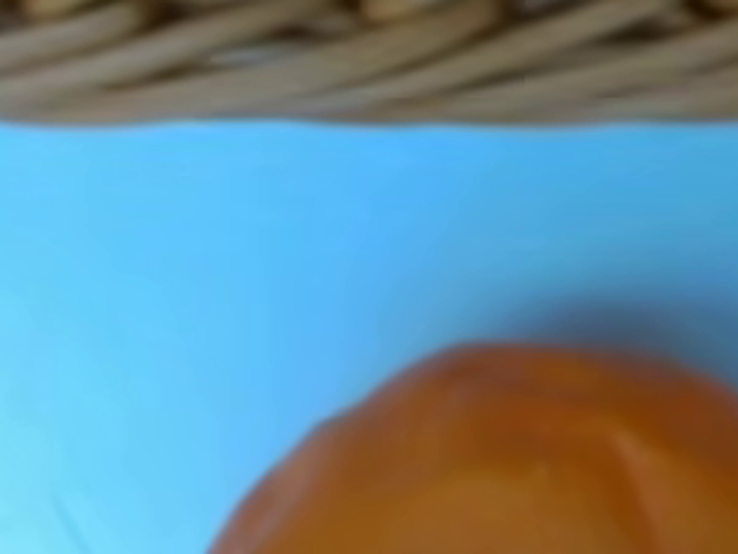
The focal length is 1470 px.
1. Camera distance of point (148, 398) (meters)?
0.181
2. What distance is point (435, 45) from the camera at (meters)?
0.110
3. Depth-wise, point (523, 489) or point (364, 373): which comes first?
point (523, 489)
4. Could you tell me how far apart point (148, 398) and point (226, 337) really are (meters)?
0.012
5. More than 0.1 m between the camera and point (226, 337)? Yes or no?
Yes.
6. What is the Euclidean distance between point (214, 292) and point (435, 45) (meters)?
0.077
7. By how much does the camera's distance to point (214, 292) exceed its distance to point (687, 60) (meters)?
0.072
